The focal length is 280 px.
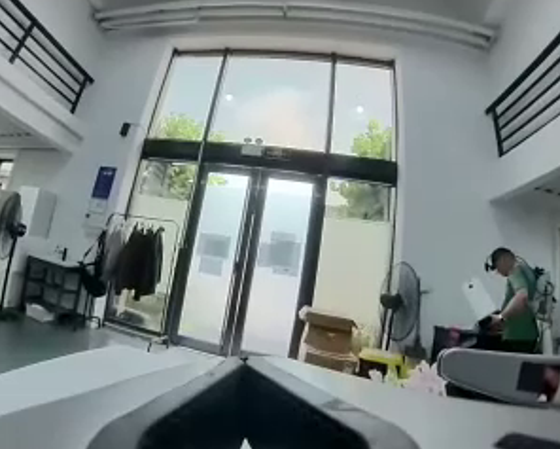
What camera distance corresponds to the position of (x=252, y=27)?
3.757 meters

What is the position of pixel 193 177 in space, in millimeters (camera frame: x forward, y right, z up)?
(3634, -1131, 631)

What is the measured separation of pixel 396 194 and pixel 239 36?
314.9 cm

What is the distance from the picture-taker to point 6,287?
2.521 metres

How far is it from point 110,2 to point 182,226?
4063 millimetres

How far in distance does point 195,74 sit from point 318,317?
384.3 cm

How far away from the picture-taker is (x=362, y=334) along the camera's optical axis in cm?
322.6

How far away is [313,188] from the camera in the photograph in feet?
11.783

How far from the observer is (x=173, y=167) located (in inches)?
145.45

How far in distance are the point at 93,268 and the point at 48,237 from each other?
1.041 meters

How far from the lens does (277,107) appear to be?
3.830 metres

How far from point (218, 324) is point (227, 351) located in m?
0.339

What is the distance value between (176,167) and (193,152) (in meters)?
0.320

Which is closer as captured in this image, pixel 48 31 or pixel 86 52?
pixel 48 31

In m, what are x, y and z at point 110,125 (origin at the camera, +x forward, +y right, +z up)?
(3.504, -2.375, 1.414)

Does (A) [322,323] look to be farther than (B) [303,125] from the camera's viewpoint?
No

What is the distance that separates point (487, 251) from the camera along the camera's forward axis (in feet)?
10.273

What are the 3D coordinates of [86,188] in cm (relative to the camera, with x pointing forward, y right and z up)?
(332.3, -260.5, 48.9)

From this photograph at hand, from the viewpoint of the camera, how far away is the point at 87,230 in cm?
320.5

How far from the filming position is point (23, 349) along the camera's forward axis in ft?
6.077
